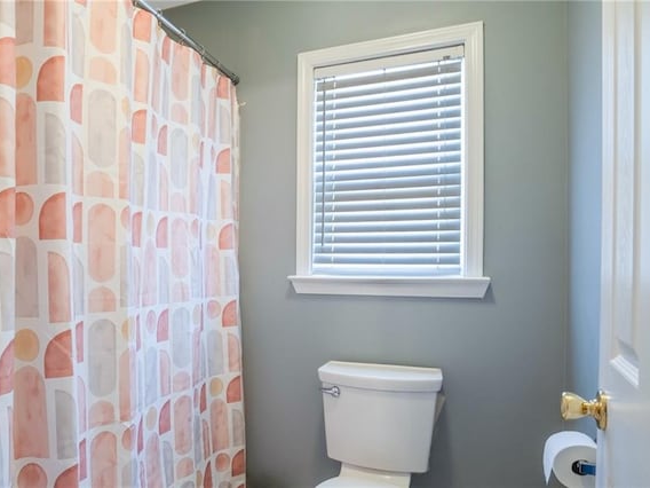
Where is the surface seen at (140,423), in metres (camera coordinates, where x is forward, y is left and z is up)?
(1.25, 0.59, -0.57)

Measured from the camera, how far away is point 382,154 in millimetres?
1612

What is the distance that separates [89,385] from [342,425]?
0.86 metres

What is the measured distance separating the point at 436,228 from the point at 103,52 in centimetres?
125

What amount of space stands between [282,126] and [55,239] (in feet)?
3.48

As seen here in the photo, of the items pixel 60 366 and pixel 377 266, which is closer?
pixel 60 366

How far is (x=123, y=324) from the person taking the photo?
112 cm

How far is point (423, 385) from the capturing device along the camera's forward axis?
1.35 m

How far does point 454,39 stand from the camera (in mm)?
1481

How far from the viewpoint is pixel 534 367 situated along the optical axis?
137cm

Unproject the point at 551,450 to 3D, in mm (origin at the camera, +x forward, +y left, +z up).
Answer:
(1025, -620, -566)

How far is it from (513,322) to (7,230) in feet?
5.01

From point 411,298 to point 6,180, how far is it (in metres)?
1.29

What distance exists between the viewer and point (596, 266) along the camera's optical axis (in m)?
1.02

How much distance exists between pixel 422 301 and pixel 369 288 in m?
0.22

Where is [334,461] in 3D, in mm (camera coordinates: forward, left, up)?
(1636, -44, -927)

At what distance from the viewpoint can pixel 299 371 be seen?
1.70 meters

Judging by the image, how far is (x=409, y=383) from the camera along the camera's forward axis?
1.36 meters

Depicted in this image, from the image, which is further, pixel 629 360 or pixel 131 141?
pixel 131 141

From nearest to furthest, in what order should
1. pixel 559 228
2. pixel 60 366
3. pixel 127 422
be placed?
pixel 60 366
pixel 127 422
pixel 559 228

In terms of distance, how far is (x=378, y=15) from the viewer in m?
1.60

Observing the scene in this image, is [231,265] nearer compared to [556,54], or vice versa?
[556,54]

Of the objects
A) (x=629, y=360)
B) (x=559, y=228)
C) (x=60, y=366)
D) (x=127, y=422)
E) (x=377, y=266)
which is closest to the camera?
(x=629, y=360)
